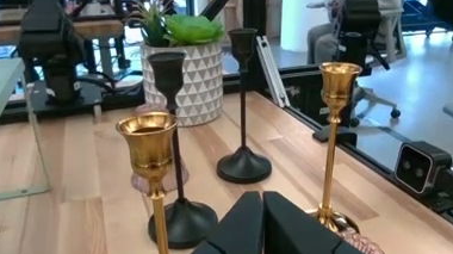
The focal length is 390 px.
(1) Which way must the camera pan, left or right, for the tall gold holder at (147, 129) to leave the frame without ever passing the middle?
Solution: right
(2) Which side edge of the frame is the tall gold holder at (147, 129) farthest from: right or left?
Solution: right
